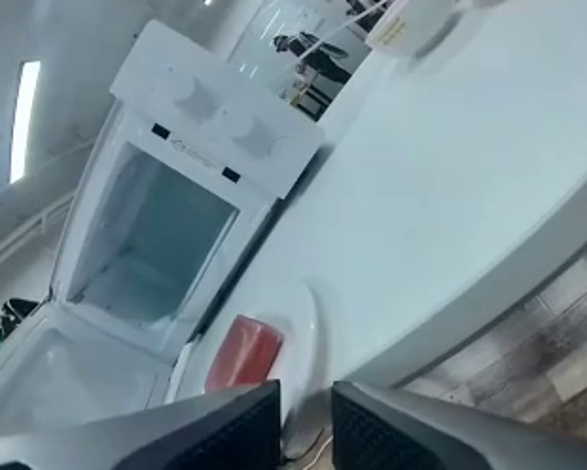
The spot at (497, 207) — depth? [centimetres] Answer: 8.1
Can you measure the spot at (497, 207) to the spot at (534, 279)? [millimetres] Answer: 26
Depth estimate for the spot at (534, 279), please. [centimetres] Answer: 7.2
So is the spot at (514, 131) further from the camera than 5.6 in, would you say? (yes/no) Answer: no
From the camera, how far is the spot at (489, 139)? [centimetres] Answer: 10.0
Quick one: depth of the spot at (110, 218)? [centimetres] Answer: 48.3
